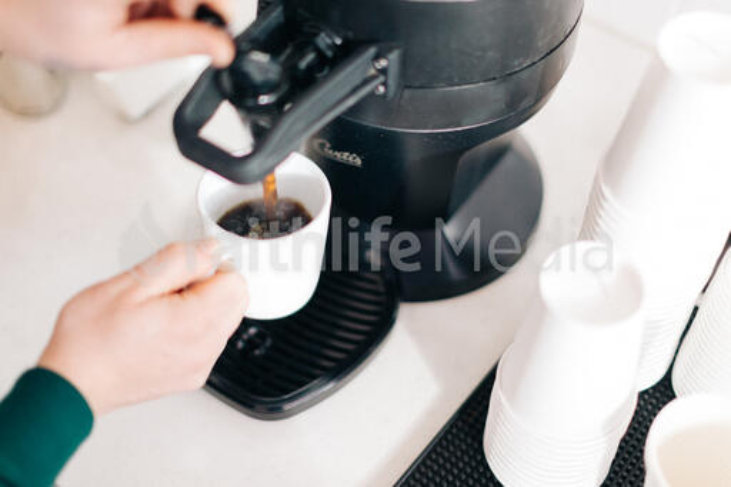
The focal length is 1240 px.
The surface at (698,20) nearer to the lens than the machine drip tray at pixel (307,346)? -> yes
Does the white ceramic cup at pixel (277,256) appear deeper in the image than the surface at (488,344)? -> no
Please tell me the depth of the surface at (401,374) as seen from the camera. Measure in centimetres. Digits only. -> 82.7
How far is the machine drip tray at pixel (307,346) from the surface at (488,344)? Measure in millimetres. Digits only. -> 126
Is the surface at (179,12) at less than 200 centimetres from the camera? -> yes
